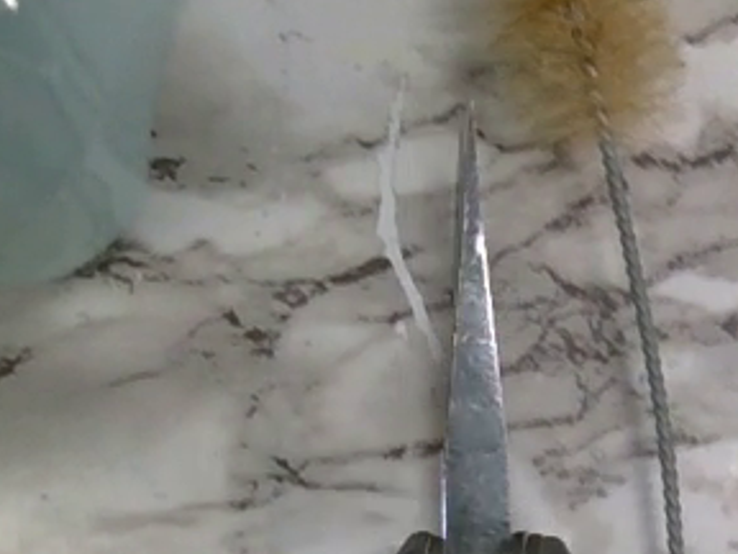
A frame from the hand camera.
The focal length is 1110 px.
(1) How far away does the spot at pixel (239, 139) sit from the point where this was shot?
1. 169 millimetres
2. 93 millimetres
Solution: 1. 169 millimetres
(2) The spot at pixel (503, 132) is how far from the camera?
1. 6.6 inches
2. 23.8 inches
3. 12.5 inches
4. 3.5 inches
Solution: 1. 6.6 inches
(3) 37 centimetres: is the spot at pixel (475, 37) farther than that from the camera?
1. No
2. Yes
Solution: 1. No
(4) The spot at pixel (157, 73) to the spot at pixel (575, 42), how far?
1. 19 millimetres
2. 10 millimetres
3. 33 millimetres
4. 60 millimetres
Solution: 4. 60 millimetres
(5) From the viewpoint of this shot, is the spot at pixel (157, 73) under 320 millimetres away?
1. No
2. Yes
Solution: 2. Yes
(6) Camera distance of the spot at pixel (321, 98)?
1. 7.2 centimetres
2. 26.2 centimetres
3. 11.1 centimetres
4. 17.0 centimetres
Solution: 4. 17.0 centimetres
